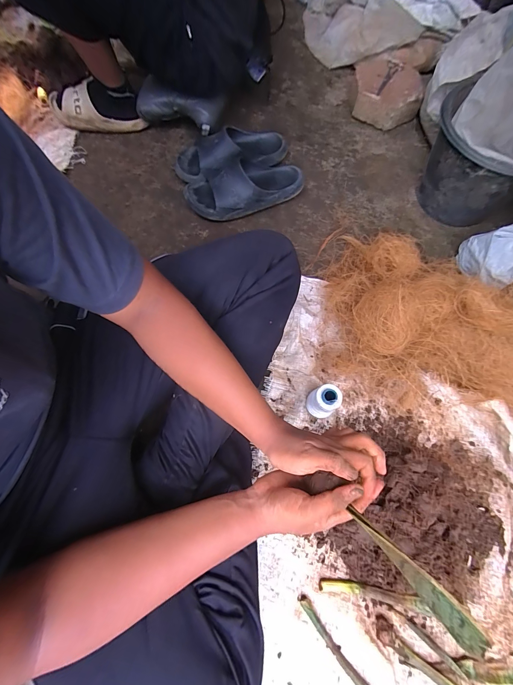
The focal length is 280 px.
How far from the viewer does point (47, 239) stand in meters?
0.257

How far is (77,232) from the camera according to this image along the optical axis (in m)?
0.273

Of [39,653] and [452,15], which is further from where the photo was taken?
[452,15]

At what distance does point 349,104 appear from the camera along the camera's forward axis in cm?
88.6

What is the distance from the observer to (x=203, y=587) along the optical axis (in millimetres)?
362

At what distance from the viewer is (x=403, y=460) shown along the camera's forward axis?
1.640 feet

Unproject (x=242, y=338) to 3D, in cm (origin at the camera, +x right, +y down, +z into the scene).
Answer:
(-2.1, -0.6, 44.4)

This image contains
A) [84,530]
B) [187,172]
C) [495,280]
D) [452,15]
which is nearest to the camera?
[84,530]

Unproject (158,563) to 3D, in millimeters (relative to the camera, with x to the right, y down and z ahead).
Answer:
(-108, 245, 307)

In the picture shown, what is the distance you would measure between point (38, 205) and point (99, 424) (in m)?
0.292

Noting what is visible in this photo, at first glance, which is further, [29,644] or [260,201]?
[260,201]

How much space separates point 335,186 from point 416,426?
0.654 meters

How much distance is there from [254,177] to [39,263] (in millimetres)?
608

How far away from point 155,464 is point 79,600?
0.182 metres

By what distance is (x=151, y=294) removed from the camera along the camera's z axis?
35.7cm

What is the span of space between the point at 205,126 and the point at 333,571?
1.060 meters

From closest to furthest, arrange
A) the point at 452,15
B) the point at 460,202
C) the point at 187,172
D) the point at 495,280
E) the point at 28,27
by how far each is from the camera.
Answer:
the point at 495,280
the point at 460,202
the point at 187,172
the point at 452,15
the point at 28,27

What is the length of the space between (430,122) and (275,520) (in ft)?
3.357

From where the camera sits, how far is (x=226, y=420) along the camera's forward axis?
39.5 centimetres

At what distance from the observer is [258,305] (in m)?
0.436

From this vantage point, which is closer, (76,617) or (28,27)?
(76,617)

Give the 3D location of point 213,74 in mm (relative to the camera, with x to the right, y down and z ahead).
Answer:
(-100, -629, 681)

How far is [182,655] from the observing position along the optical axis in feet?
1.076
